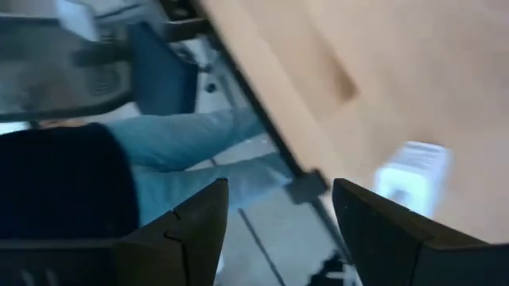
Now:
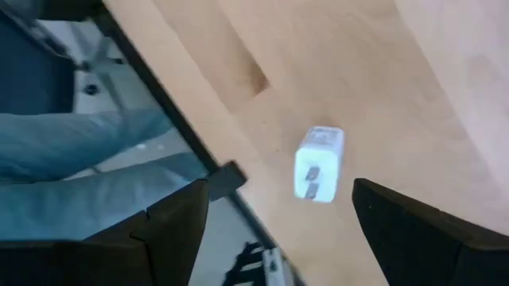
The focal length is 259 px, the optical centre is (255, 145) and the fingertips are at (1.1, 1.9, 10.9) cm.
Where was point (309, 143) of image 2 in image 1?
[397, 163]
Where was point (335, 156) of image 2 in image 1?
[428, 180]
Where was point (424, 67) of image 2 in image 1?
out of view
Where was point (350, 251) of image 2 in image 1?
out of view
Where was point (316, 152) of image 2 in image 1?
[404, 174]
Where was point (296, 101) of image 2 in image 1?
[389, 112]
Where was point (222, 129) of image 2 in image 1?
[308, 135]
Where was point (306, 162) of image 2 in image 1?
[390, 184]
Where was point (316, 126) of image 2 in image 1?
[413, 142]
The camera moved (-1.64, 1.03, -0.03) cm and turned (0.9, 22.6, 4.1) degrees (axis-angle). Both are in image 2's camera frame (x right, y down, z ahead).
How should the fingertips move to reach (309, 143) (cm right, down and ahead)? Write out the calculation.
In image 1: (397, 163)
Lens distortion: small
Without the rotation = (397, 163) rotated by (-0.9, -22.6, -4.1) degrees = (284, 159)
Disparity in x = 284 - 309 = -25 px
Pixels from centre = 284 - 255 = 29 px
Depth = (focal length * move right - pixels from centre * move ahead) / disparity = (259 * (-1.64) - 29 * (-0.03)) / (-25) = (-424.76 - (-0.87)) / (-25) = -423.89 / (-25) = 17.0 cm
Right of the camera = (x - centre x) * depth / focal length = (309 - 255) * 17.0 / 259 = 3.5 cm
Down from the camera = (y - centre y) * depth / focal length = (143 - 145) * 17.0 / 259 = -0.1 cm
From the fingertips = (right, down, depth) - fingertips = (3.5, -0.1, 17.0) - (1.1, 1.9, 10.9) = (2.4, -2.0, 6.1) cm
Would closing now pinch that exact spot? no
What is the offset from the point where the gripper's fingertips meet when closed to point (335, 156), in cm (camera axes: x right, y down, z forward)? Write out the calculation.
In image 1: (428, 180)
Lens distortion: small
Without the rotation = (428, 180) rotated by (-0.9, -22.6, -4.1) degrees = (308, 171)
Disparity in x = 308 - 335 = -27 px
Pixels from centre = 308 - 255 = 53 px
Depth = (focal length * move right - pixels from centre * move ahead) / disparity = (259 * (-1.64) - 53 * (-0.03)) / (-27) = (-424.76 - (-1.59)) / (-27) = -423.17 / (-27) = 15.7 cm
Right of the camera = (x - centre x) * depth / focal length = (335 - 255) * 15.7 / 259 = 4.8 cm
Down from the camera = (y - centre y) * depth / focal length = (156 - 145) * 15.7 / 259 = 0.7 cm
From the fingertips = (right, down, depth) - fingertips = (4.8, 0.7, 15.7) - (1.1, 1.9, 10.9) = (3.7, -1.2, 4.8) cm
Would closing now pinch that exact spot? no
